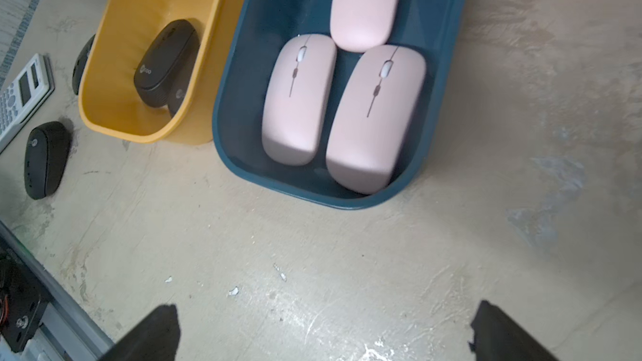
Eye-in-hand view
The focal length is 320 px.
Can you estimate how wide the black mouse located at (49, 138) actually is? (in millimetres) Something like 50 millimetres.
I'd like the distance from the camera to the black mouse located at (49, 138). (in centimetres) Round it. 41 centimetres.
